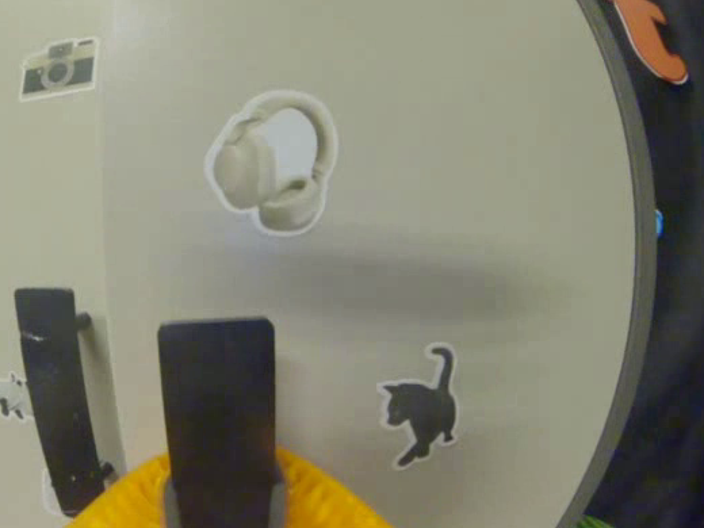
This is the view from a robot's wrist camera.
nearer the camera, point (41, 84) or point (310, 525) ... point (310, 525)
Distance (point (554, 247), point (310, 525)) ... 165 mm
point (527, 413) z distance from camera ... 195 mm
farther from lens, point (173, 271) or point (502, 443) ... point (502, 443)
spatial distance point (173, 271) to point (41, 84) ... 142 mm
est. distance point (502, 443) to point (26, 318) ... 238 mm
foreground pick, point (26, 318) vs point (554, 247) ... point (26, 318)
